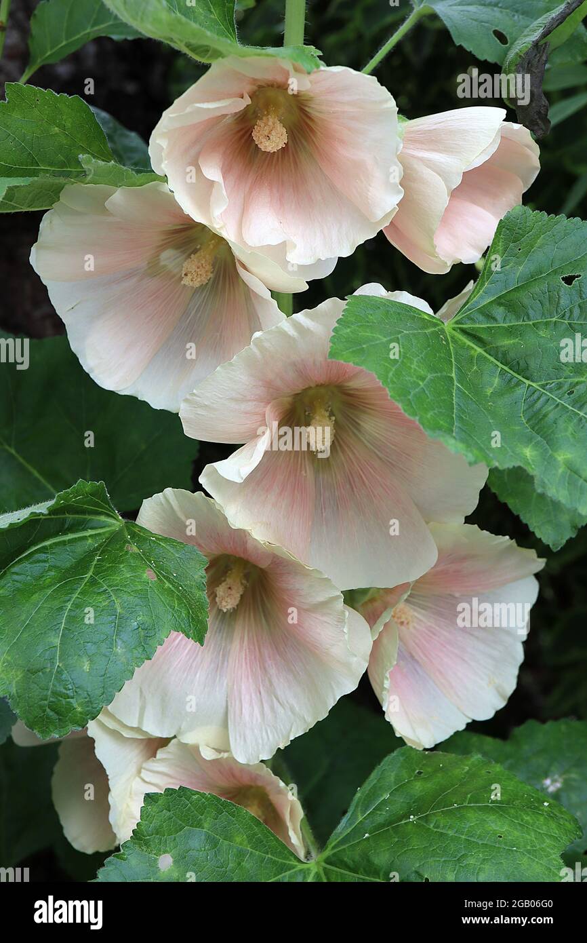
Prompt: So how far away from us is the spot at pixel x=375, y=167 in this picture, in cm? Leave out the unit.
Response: 48.3

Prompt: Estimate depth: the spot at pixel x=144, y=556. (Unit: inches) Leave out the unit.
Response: 19.8

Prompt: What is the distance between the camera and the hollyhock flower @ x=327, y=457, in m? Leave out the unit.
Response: 0.539

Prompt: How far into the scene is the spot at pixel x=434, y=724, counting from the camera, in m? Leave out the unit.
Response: 0.562

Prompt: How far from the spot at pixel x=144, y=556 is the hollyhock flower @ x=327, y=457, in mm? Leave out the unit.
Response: 83

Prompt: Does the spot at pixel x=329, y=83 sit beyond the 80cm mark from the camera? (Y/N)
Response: N

